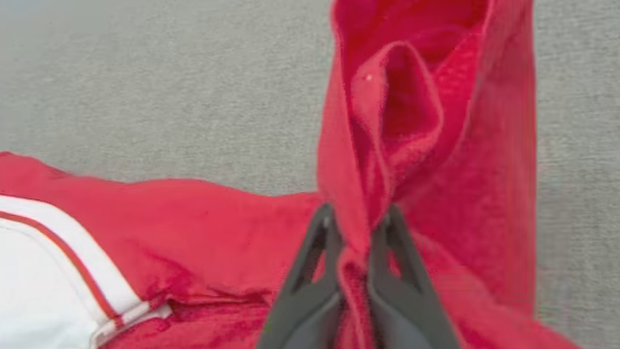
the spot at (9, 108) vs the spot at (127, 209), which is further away The spot at (9, 108)
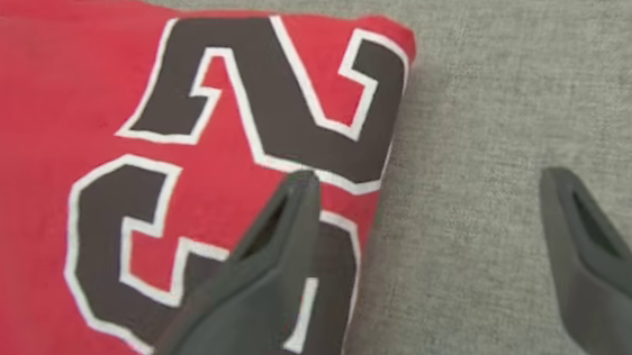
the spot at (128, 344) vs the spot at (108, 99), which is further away The spot at (108, 99)
